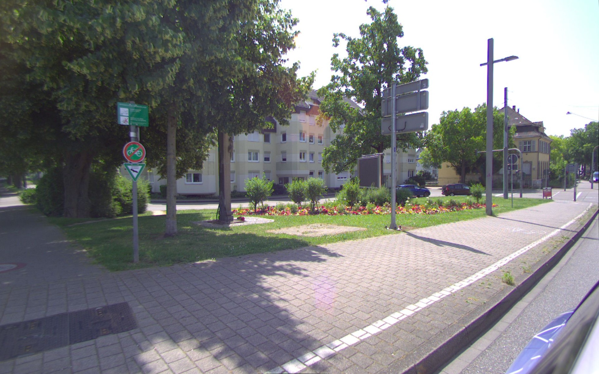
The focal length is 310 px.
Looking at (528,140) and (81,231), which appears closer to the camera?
(81,231)

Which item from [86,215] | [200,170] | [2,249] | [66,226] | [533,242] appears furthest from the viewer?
[200,170]

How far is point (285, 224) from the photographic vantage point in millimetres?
9847

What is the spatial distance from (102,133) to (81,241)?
608 cm

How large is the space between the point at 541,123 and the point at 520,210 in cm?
5400

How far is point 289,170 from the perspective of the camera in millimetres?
43860

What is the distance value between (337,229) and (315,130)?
39864 millimetres

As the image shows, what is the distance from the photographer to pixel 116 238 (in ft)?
22.1

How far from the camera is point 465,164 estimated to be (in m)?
54.0

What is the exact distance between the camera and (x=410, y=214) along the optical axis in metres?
12.9

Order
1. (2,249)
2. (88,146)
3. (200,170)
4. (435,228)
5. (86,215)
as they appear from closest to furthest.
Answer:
(2,249) < (435,228) < (88,146) < (86,215) < (200,170)

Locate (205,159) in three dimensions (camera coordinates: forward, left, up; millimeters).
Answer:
(16420, 4794, 1205)

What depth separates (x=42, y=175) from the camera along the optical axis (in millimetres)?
15683

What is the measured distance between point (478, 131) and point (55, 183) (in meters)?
53.5

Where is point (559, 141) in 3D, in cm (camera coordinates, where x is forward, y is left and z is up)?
(7651, -6520, 1006)

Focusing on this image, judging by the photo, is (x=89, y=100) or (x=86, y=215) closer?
(x=89, y=100)

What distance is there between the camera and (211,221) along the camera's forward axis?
1067 centimetres

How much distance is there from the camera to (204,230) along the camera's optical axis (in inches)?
317

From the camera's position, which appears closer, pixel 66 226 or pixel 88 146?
pixel 66 226

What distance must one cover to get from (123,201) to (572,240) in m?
21.6

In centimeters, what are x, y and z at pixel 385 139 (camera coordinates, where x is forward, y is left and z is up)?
(2326, -674, 320)

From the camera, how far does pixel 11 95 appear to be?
31.8ft

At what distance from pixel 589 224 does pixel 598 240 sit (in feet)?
12.4
